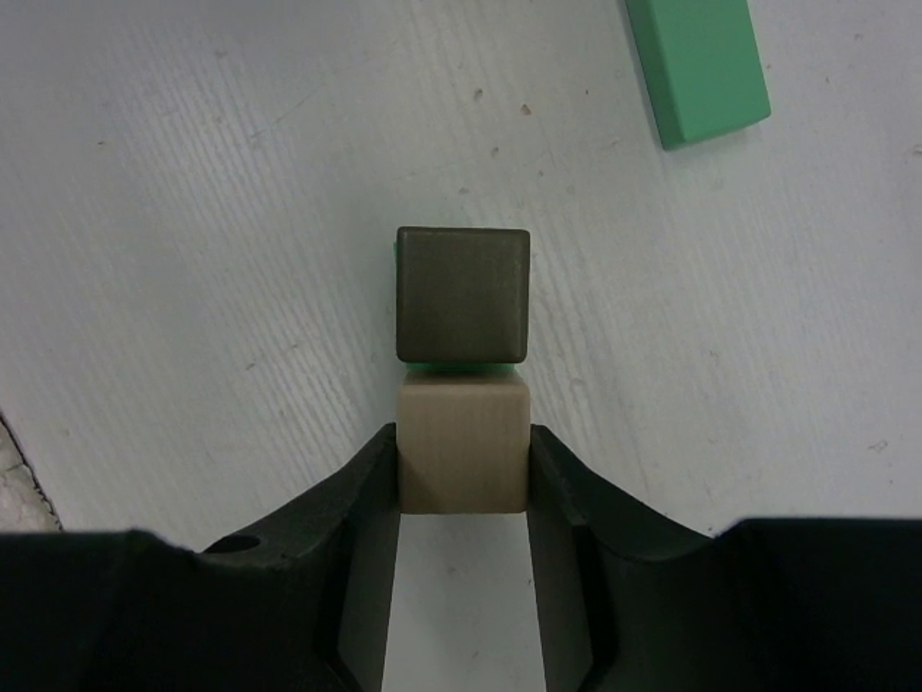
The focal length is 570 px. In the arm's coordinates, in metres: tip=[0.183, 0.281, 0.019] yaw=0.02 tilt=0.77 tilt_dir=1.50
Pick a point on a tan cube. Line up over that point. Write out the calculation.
Tan cube: pixel (463, 424)
Spot straight below the gripper: (467, 423)
Error right in the image ≈ -0.002 m
Error up in the image ≈ 0.005 m
Image right, in the arm's axes = (cos(yaw), sin(yaw)) = (cos(0.02), sin(0.02)) = (1.000, 0.020)
Image up, in the arm's axes = (-sin(yaw), cos(yaw)) = (-0.020, 1.000)
Move = error right · image right + error up · image up = -0.002 · (1.000, 0.020) + 0.005 · (-0.020, 1.000) = (-0.002, 0.005) m
Goal = tip + move = (0.183, 0.281) + (-0.002, 0.005) = (0.181, 0.286) m
Length of the move = √((-0.002)² + 0.005²) = 0.005 m
Lined up before moving (within 0.02 m)? 0.005 < 0.02, so yes
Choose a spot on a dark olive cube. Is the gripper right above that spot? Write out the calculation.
Dark olive cube: pixel (463, 277)
Spot straight below the gripper: (467, 423)
Error right in the image ≈ -0.002 m
Error up in the image ≈ 0.038 m
Image right, in the arm's axes = (cos(yaw), sin(yaw)) = (cos(0.02), sin(0.02)) = (1.000, 0.020)
Image up, in the arm's axes = (-sin(yaw), cos(yaw)) = (-0.020, 1.000)
Move = error right · image right + error up · image up = -0.002 · (1.000, 0.020) + 0.038 · (-0.020, 1.000) = (-0.003, 0.038) m
Goal = tip + move = (0.183, 0.281) + (-0.003, 0.038) = (0.180, 0.319) m
Length of the move = √((-0.003)² + 0.038²) = 0.038 m
Lined up (within 0.02 m)? 0.038 ≥ 0.02, so no
